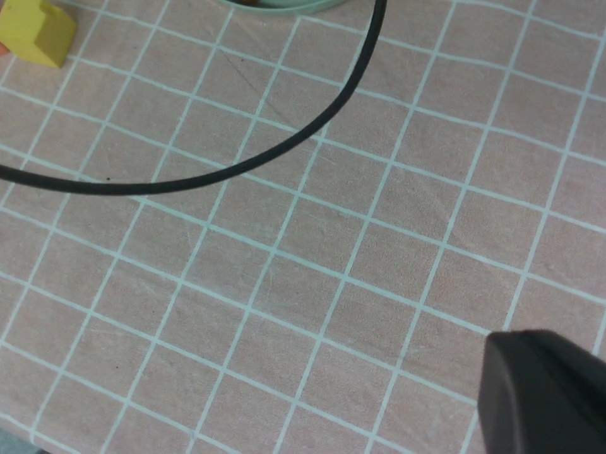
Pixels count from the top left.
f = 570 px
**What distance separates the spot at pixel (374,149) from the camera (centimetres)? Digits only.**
36.9

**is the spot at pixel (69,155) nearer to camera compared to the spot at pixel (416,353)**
No.

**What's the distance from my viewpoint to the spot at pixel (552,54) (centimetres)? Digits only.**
36.6

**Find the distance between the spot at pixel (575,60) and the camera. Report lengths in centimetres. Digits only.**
36.4

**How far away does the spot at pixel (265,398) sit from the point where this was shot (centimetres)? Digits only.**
34.0

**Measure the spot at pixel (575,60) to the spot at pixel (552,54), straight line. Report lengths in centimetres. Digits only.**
1.4

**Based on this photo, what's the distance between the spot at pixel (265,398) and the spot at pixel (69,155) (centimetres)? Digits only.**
21.6

